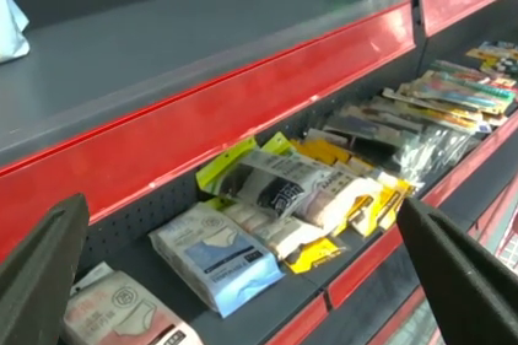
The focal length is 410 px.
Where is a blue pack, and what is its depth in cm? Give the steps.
Pixel: (217, 257)
Endpoints: (186, 283), (242, 231)
Span in the image = √((242 - 186)² + (283 - 231)²) = 76 px
Real span ≈ 12.3 cm
Depth = focal length · real span / span in the image = 410 · 12.3 / 76 = 66.4 cm
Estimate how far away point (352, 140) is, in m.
0.836
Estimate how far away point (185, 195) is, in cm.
74.4
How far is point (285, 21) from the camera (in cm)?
27.7
